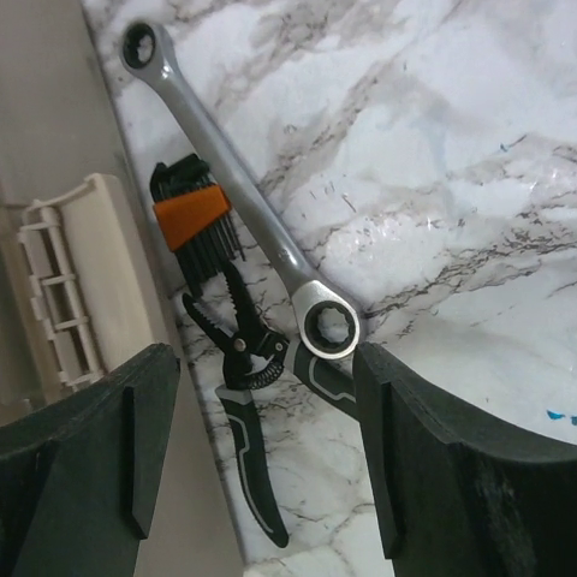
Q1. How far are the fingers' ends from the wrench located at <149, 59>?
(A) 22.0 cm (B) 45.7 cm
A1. A

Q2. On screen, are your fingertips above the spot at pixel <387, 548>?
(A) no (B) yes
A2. B

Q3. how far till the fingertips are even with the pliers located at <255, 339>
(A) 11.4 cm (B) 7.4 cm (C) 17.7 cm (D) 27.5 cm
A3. B

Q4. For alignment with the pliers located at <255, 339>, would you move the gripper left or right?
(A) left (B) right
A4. A

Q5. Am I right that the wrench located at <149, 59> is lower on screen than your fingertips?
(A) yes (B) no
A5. B

